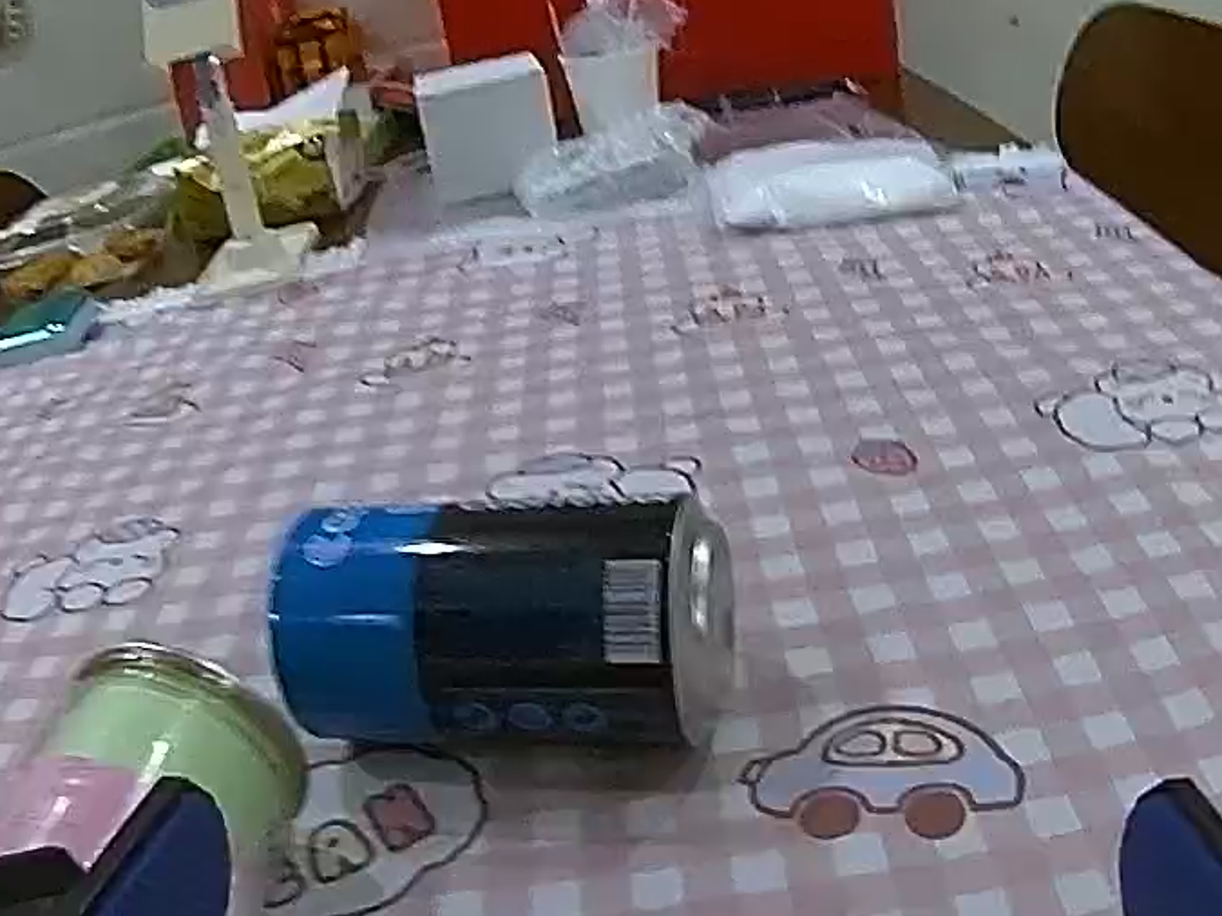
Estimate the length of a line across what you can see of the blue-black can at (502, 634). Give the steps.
True size: about 5.7 cm
Opposite edges: (502, 507), (502, 739)
Apparent size = 739 - 507 = 232 px
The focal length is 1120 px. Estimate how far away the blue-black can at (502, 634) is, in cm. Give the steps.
Depth = focal length * true size / apparent size = 1120 * 5.7 / 232 = 27.5 cm
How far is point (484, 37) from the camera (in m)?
0.934
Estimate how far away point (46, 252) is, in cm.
75.9
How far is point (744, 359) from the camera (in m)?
0.488
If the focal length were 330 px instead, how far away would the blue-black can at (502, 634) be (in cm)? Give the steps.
Depth = focal length * true size / apparent size = 330 * 5.7 / 232 = 8.1 cm
